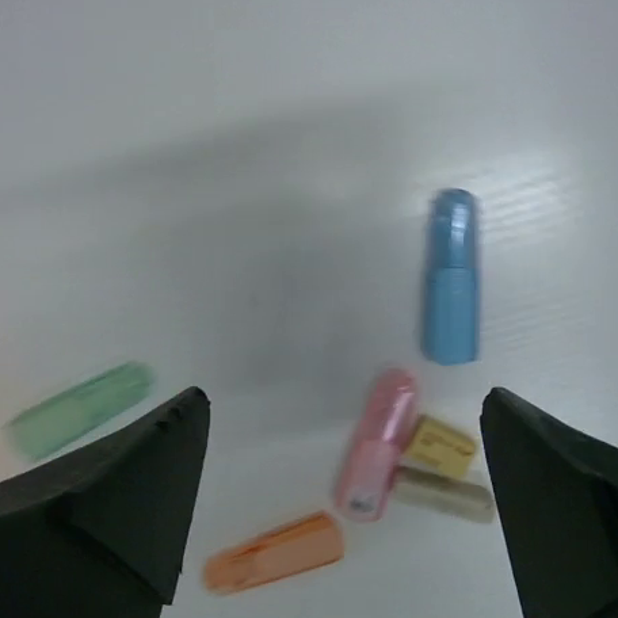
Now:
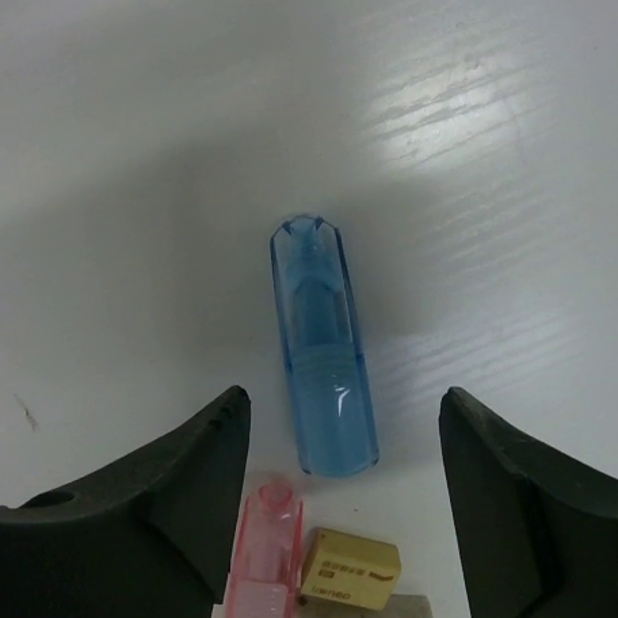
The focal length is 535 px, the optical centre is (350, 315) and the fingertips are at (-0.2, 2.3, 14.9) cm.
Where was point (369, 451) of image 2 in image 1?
[471, 351]
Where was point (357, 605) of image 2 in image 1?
[442, 474]
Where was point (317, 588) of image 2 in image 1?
[418, 453]
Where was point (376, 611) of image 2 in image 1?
[454, 484]
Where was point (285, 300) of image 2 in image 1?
[434, 239]
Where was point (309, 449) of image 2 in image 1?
[432, 341]
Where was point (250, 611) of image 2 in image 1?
[367, 464]
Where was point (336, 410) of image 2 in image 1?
[455, 316]
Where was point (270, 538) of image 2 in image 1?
[390, 408]
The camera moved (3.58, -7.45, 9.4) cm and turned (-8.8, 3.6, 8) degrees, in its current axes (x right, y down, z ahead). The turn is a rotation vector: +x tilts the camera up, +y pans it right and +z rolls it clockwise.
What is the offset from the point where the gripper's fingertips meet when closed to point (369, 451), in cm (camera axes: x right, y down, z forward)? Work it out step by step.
Same point in image 1: (471, 351)
Lens distortion: small
Corrected for the turn = (471, 351) rotated by (8.8, -3.6, -8) degrees = (435, 254)
Shift in y = 254 − 451 = -197 px
Pixels from centre = 254 − 315 = -61 px
Depth = (focal length × move down − pixels from centre × move ahead) ÷ shift = (535 × (-7.45) − (-61) × 9.4) ÷ (-197) = (-3985.75 − (-573.4)) ÷ (-197) = -3412.35 ÷ (-197) = 17.3 cm
Right of the camera = (x − centre x) × depth ÷ focal length = (369 − 350) × 17.3 ÷ 535 = 0.6 cm
Down from the camera = (y − centre y) × depth ÷ focal length = (451 − 315) × 17.3 ÷ 535 = 4.4 cm
From the fingertips = (right, down, depth) − fingertips = (0.6, 4.4, 17.3) − (-0.2, 2.3, 14.9) = (0.8, 2.1, 2.4) cm
Would closing now pinch that exact spot? no
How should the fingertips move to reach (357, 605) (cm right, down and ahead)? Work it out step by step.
Same point in image 1: (442, 474)
Lens distortion: small
Corrected for the turn = (442, 474) rotated by (8.8, -3.6, -8) degrees = (420, 376)
Shift in y = 376 − 605 = -229 px
Pixels from centre = 376 − 315 = 61 px
Depth = (focal length × move down − pixels from centre × move ahead) ÷ shift = (535 × (-7.45) − 61 × 9.4) ÷ (-229) = (-3985.75 − 573.4) ÷ (-229) = -4559.15 ÷ (-229) = 19.9 cm
Right of the camera = (x − centre x) × depth ÷ focal length = (357 − 350) × 19.9 ÷ 535 = 0.3 cm
Down from the camera = (y − centre y) × depth ÷ focal length = (605 − 315) × 19.9 ÷ 535 = 10.8 cm
From the fingertips = (right, down, depth) − fingertips = (0.3, 10.8, 19.9) − (-0.2, 2.3, 14.9) = (0.5, 8.5, 5.0) cm
Would closing now pinch that exact spot? no
